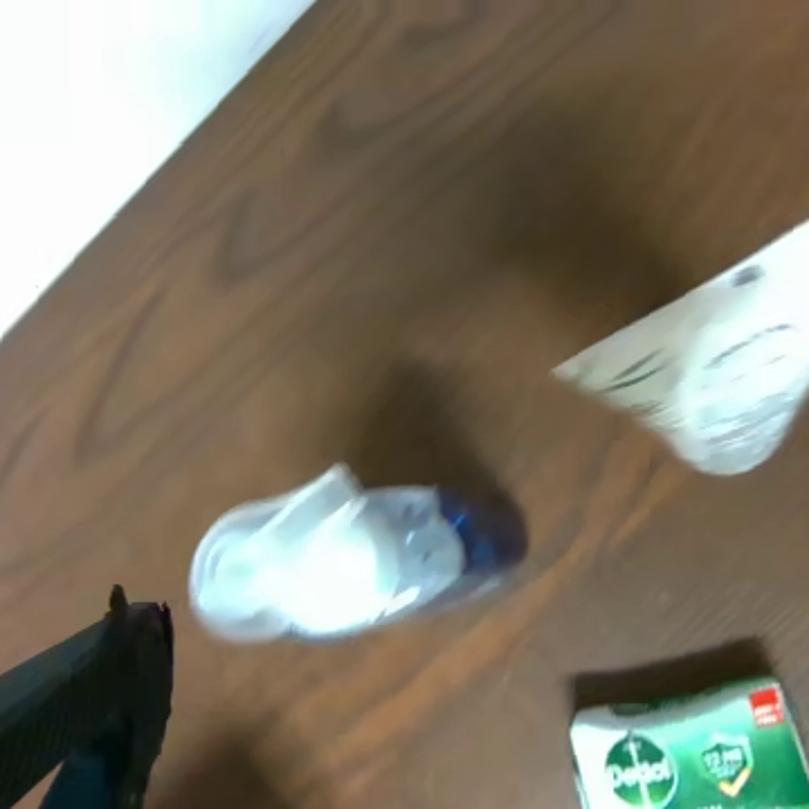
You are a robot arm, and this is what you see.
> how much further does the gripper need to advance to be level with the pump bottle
0.102 metres.
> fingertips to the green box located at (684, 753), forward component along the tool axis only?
0.127 metres.
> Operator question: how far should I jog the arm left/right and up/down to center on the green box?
0.071 metres right, 0.169 metres down.
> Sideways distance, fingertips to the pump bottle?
0.044 metres left.
